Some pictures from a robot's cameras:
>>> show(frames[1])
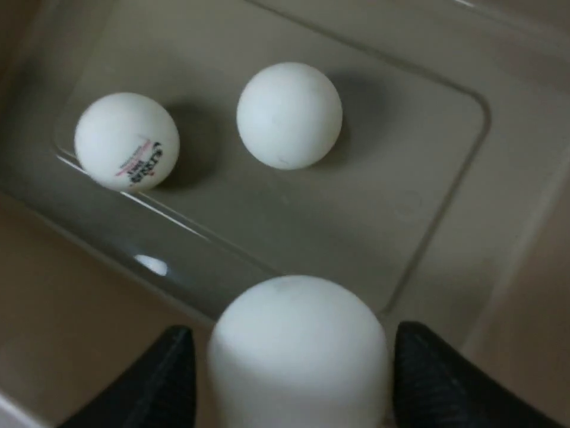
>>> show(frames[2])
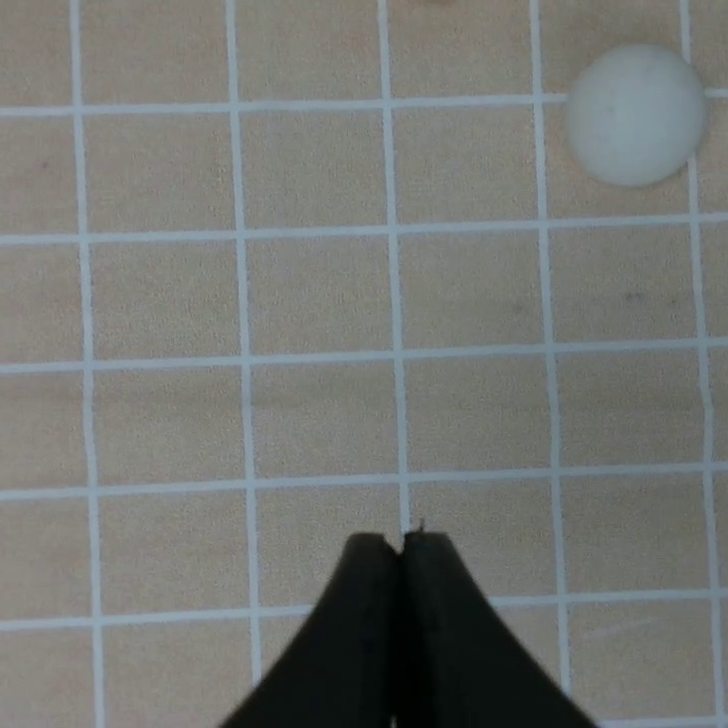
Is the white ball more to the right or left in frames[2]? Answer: Right
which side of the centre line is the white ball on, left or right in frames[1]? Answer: Left
